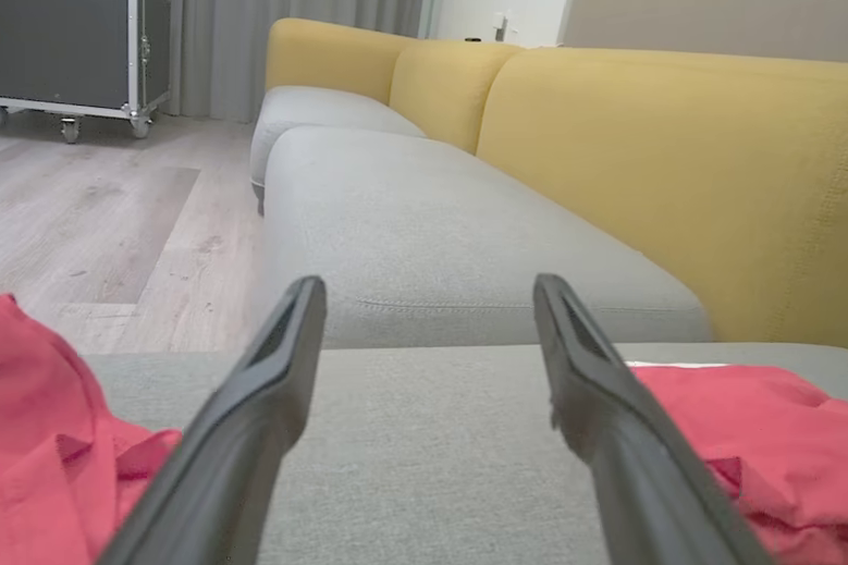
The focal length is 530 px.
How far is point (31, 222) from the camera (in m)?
1.405
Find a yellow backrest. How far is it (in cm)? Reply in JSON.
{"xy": [781, 173], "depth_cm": 69.9}
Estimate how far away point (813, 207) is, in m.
0.667
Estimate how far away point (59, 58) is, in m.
2.060
